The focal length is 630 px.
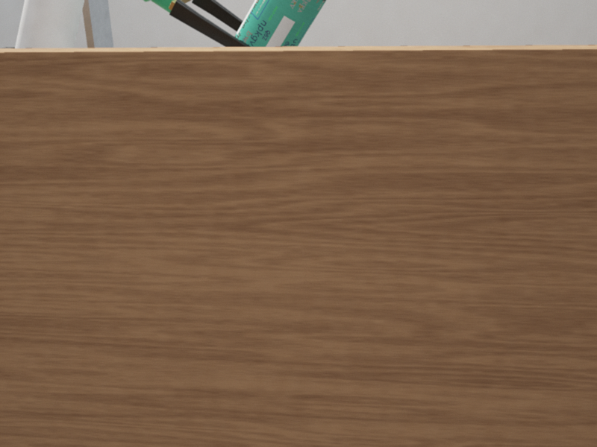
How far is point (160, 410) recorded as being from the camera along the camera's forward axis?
442 millimetres

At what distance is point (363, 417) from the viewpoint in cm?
42.8

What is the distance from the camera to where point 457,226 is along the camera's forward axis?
1.212ft

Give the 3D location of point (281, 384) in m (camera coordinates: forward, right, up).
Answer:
(0.424, -0.011, -0.109)

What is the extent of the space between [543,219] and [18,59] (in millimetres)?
315

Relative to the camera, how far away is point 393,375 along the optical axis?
413mm

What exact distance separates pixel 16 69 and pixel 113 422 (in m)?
0.25

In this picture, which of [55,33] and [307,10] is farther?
[307,10]

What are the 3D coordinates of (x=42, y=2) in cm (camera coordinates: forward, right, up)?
(81.1, -33.1, 28.6)

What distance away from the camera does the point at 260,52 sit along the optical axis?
34.3 cm

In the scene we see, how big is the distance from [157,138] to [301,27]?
0.59 m

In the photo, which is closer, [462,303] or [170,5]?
[462,303]

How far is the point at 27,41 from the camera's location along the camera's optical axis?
0.82 m

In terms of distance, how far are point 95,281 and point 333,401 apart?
177 mm

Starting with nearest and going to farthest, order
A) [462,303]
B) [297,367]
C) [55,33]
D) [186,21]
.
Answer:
[462,303] < [297,367] < [55,33] < [186,21]

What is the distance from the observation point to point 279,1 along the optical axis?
87.8 centimetres

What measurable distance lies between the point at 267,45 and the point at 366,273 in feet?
1.97

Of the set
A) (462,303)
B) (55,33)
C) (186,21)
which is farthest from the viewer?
(186,21)

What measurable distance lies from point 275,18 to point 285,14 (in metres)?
0.01

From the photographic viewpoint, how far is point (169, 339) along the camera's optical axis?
41.9 centimetres

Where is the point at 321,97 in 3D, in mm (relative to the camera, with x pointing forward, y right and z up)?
(349, 13, 70)

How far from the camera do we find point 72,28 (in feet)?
2.77
